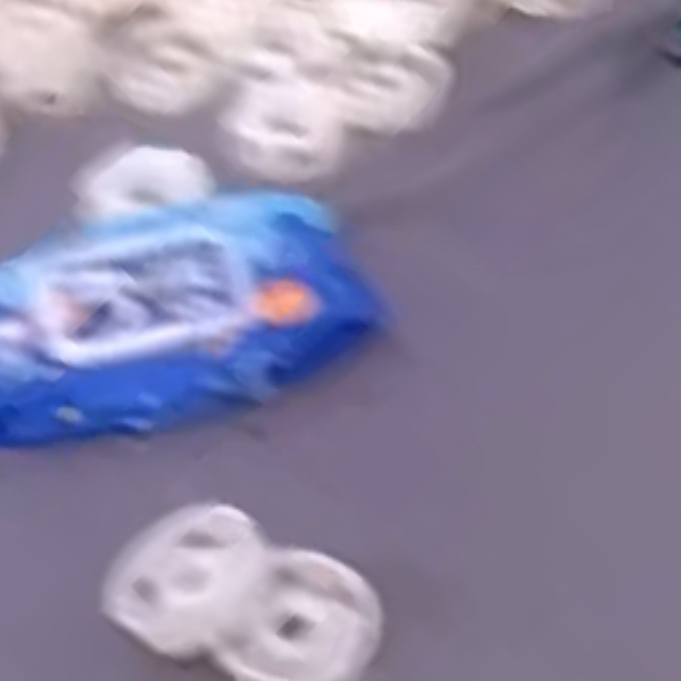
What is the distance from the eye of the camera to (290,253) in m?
0.806

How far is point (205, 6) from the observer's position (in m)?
0.950

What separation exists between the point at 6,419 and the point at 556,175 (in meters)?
0.314

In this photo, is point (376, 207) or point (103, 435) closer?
point (103, 435)

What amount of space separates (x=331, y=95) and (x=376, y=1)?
0.067m

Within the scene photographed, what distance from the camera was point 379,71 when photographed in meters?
0.939

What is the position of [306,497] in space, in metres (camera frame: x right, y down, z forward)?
(-0.015, 0.071, 0.768)

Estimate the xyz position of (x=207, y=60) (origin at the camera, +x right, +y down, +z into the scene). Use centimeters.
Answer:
(-7.4, -15.6, 94.7)

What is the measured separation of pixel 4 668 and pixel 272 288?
0.682 feet

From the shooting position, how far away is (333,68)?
3.060 feet

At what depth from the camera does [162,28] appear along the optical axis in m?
0.951

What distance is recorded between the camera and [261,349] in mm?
776

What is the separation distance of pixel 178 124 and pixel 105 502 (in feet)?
0.801

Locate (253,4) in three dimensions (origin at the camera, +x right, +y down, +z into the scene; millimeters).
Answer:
(-49, -188, 950)

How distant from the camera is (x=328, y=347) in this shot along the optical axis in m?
0.785

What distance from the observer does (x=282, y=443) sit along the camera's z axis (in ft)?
2.528

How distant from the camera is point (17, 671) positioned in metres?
0.734

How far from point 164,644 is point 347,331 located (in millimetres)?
187

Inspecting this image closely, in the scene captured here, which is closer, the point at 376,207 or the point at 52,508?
the point at 52,508

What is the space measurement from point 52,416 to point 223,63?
10.73 inches
